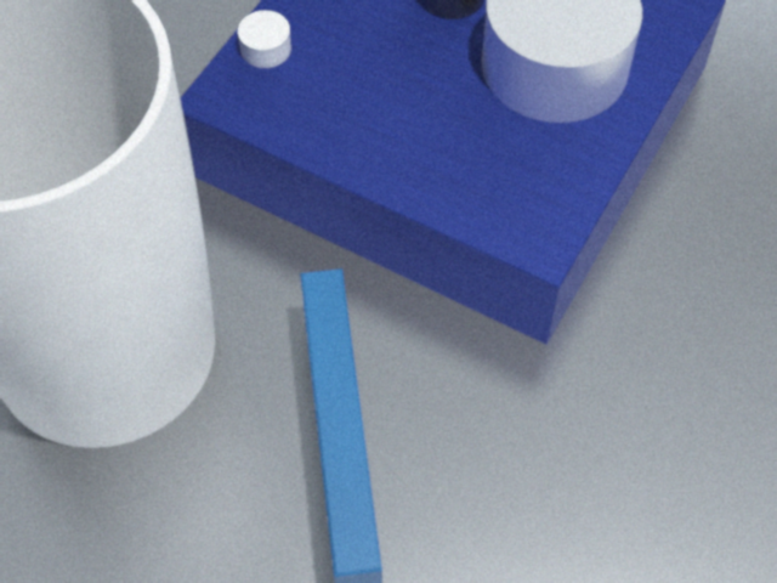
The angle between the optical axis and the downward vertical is 31 degrees.
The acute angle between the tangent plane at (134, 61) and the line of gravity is 0 degrees.
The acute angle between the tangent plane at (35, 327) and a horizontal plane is 89 degrees.
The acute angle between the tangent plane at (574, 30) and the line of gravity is 90 degrees.
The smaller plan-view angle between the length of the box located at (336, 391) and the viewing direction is 8 degrees.
